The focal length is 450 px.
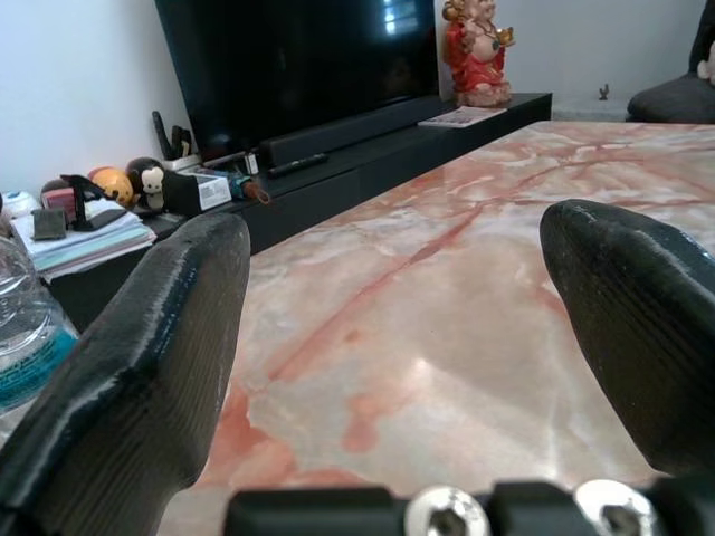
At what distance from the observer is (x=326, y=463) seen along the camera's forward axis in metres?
0.21

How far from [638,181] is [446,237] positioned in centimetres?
22.3

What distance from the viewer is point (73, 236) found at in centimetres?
92.7

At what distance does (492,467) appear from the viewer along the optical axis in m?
0.20

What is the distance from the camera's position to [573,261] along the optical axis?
87 millimetres

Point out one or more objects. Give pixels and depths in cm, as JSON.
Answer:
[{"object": "blue label", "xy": [34, 369], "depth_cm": 21.1}]

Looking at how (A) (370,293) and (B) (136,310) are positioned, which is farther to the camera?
(A) (370,293)

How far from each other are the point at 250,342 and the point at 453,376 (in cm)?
14.2

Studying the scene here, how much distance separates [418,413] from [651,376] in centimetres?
17.6

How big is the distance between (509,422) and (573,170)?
40.3 cm

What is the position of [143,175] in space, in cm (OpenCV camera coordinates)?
(-54.5, -21.4, 121.5)

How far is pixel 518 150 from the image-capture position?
0.64 m

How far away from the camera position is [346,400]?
0.813 ft

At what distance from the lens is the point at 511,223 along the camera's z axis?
41.8 centimetres

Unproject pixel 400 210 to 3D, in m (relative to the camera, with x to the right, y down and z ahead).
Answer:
(0.057, -0.050, 0.497)

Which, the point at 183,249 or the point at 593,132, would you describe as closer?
the point at 183,249

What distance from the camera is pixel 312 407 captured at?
248mm

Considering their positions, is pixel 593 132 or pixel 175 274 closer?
pixel 175 274
